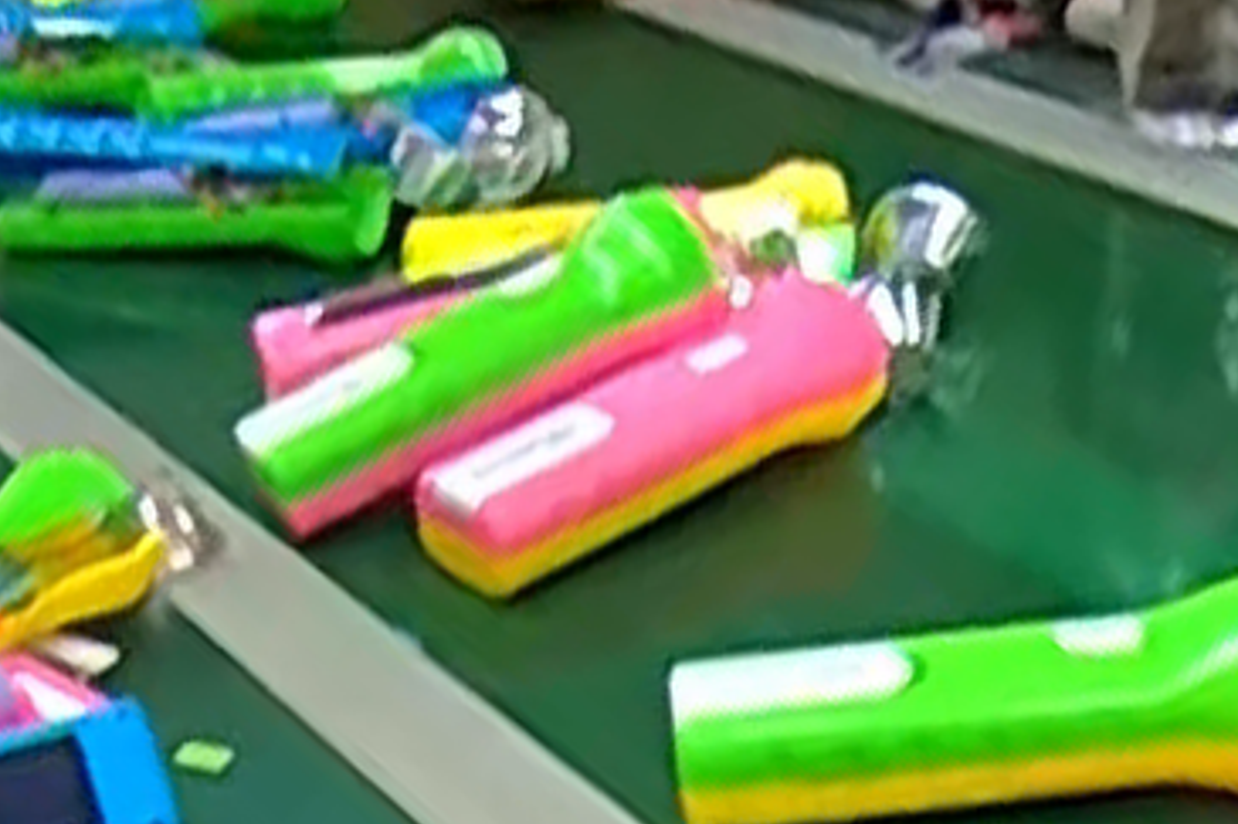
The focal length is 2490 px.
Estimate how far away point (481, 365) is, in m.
0.755
